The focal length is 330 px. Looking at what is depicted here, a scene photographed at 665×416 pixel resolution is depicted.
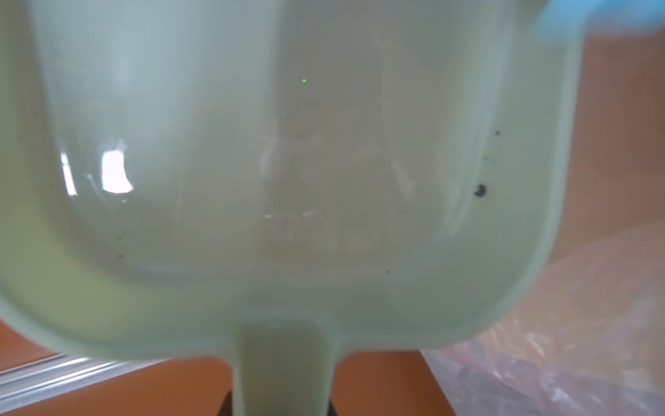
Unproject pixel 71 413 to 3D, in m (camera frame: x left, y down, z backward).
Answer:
(0.410, 0.304, -0.457)

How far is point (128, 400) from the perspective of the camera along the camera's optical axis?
48.9 cm

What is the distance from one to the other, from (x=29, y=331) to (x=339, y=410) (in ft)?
1.894

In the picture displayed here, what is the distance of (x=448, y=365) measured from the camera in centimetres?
55.1

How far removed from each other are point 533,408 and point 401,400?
220mm

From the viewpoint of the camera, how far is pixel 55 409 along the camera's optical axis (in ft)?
1.490

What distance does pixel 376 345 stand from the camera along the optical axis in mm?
88

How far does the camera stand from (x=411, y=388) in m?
0.611

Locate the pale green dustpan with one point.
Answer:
(250, 132)

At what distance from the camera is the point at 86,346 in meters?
0.076

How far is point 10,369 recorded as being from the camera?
0.431 metres

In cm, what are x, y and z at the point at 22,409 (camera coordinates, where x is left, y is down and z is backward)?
(48.4, 29.6, -44.1)

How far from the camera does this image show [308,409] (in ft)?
0.237
